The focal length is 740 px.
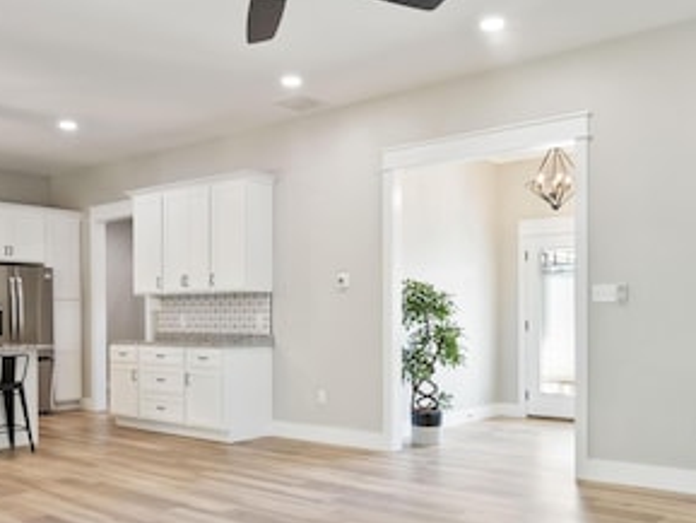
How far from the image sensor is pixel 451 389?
25.1 ft

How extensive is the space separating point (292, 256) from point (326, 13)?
9.04 feet

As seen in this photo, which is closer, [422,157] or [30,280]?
[422,157]

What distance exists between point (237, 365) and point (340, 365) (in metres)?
1.00

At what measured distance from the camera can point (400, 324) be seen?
635 cm

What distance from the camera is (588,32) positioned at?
499cm

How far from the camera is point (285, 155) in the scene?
7176 millimetres

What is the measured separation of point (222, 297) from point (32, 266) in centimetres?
269

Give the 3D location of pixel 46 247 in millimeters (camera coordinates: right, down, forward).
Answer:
(-3589, -133, 9022)

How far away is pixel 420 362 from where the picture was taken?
6777 millimetres

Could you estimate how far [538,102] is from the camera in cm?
545

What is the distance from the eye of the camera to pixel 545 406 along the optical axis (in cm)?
813

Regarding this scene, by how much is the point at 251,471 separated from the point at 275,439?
4.80 ft

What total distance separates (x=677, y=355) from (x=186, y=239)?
188 inches

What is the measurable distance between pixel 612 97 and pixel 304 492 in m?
3.33

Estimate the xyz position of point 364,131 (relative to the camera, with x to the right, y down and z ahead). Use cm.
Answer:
(15, -109, 656)

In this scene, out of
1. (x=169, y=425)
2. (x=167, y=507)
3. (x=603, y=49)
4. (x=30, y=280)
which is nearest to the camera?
(x=167, y=507)

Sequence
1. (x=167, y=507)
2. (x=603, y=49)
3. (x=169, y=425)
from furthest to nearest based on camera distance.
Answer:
(x=169, y=425), (x=603, y=49), (x=167, y=507)

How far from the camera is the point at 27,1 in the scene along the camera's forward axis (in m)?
4.60

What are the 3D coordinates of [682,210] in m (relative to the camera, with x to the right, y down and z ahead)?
(2.13, -0.31, 4.71)

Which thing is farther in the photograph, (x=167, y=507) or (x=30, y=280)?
(x=30, y=280)

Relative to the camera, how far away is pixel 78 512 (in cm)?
418

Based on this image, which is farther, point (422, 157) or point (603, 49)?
point (422, 157)
